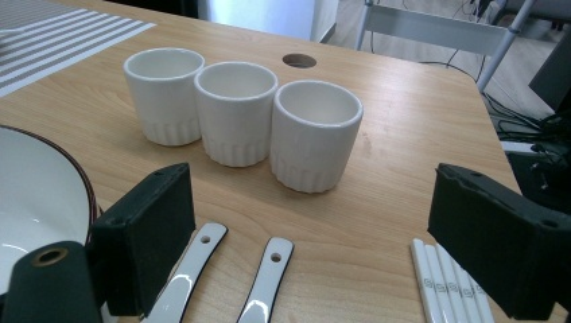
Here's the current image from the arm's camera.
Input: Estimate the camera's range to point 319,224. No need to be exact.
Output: 21 cm
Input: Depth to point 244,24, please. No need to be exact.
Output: 179 cm
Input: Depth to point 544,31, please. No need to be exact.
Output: 268 cm
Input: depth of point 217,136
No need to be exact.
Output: 22 cm
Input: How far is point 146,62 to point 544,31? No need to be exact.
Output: 367 cm
